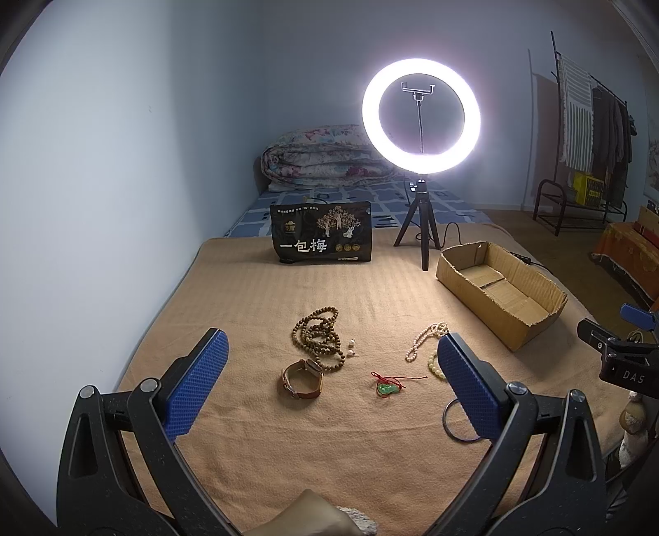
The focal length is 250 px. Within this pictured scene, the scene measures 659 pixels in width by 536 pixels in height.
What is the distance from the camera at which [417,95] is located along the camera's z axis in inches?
16.86

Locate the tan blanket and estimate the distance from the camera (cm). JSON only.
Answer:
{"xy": [255, 297], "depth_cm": 50.7}

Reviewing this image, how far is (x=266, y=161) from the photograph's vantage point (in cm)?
119.3

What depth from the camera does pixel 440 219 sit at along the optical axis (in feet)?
2.79

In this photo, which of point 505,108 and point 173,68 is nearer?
point 173,68

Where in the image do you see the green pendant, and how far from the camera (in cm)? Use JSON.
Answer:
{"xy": [386, 389], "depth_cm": 30.8}

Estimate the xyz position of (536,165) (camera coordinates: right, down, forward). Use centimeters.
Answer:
(188.9, -87.1, 162.8)

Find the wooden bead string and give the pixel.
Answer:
(319, 338)

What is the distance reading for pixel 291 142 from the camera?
117.2cm

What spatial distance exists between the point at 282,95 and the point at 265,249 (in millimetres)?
1363

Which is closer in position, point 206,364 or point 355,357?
point 206,364

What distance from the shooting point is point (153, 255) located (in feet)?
1.55

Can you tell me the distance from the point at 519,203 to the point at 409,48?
1.64m

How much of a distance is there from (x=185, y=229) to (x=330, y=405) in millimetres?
586

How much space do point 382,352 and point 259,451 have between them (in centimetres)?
23.1

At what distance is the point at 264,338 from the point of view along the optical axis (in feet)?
1.33

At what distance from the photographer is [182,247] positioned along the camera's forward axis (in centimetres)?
60.2

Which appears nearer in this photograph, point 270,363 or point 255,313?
point 270,363

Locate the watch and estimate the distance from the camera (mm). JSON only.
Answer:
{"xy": [302, 378], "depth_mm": 335}

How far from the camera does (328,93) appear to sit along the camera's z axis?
1.46m

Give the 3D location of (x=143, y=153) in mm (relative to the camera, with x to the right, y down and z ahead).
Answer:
(-417, -238, 412)
